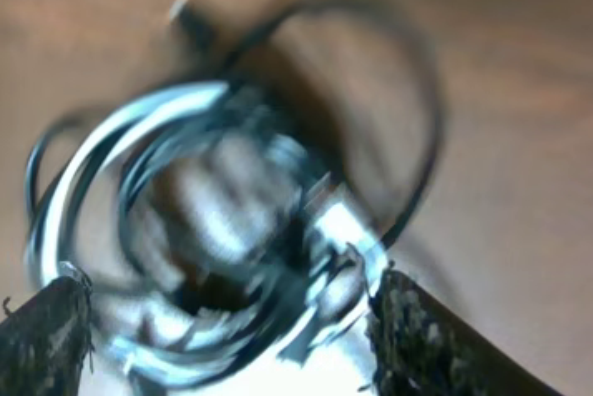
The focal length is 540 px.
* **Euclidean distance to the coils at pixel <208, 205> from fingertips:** 13cm
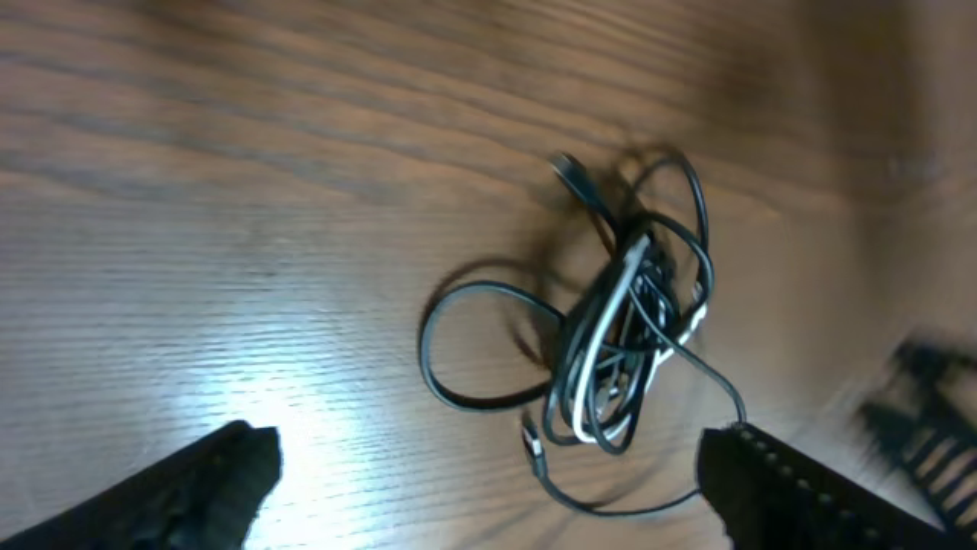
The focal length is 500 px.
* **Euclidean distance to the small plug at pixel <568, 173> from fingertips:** 17cm
